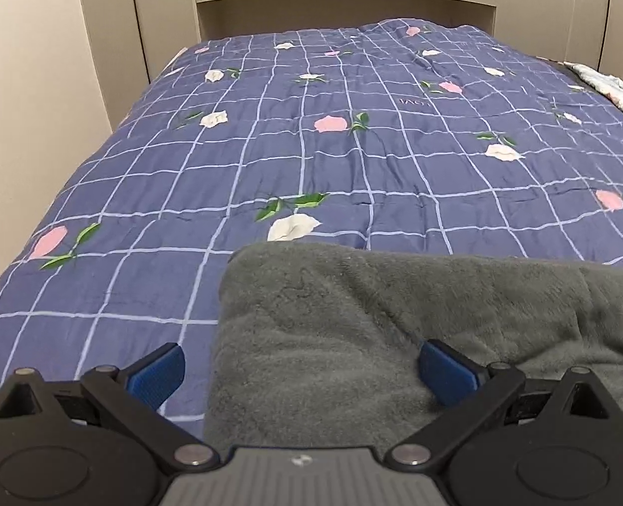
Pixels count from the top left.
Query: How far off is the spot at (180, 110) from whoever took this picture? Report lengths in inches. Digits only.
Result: 21
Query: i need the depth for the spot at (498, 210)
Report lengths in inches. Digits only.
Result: 13
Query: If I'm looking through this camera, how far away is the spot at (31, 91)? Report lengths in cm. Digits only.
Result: 96
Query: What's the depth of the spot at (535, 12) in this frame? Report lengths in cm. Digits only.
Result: 126
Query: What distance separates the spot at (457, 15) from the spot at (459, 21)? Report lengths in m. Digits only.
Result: 0.04
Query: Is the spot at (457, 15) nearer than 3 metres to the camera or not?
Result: yes
